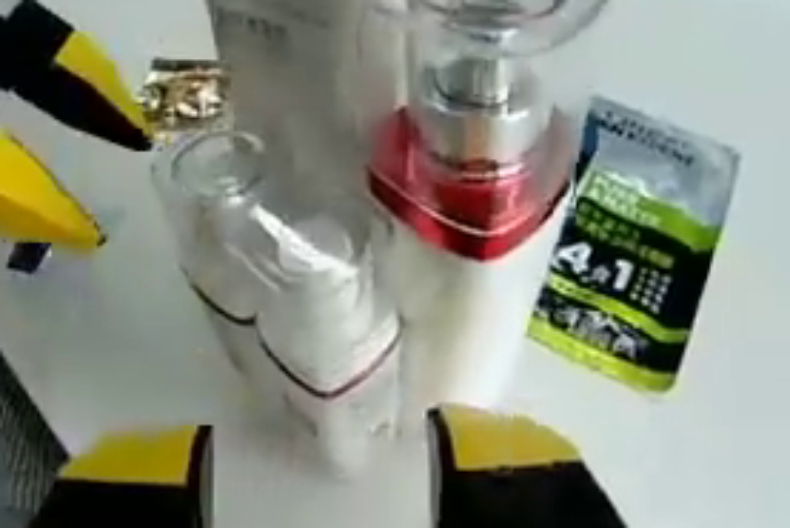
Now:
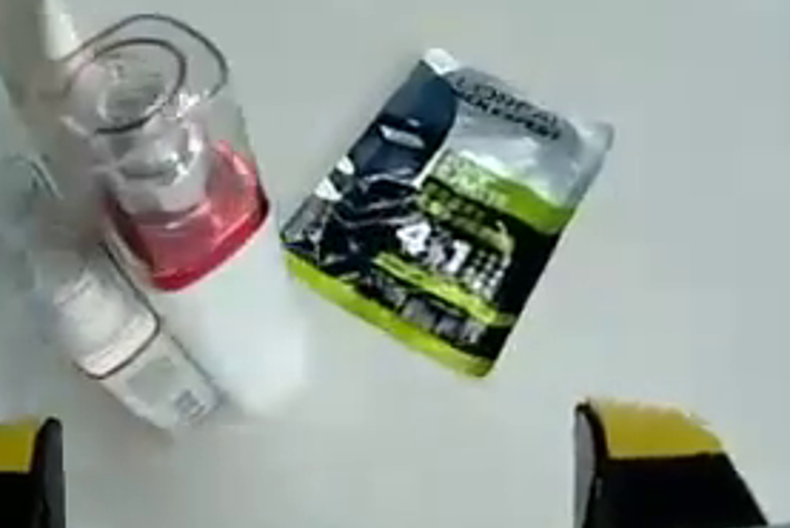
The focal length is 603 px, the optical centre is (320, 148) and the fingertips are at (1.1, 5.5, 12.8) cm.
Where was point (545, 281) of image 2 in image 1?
[707, 297]
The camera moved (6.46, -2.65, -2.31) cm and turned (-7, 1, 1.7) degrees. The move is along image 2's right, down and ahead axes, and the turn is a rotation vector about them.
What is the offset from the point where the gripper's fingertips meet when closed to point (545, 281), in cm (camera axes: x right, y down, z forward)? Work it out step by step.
Same point in image 1: (707, 297)
Lens distortion: too large to triangulate
Depth by eye ≈ 24.9 cm
Right of the camera ≈ 9.9 cm
Down from the camera ≈ 5.9 cm
From the fingertips = (right, down, depth) - fingertips = (9.9, 5.9, 24.9) - (1.1, 5.5, 12.8) = (8.8, 0.4, 12.1) cm
If I closed now, would that point be between the fingertips? no
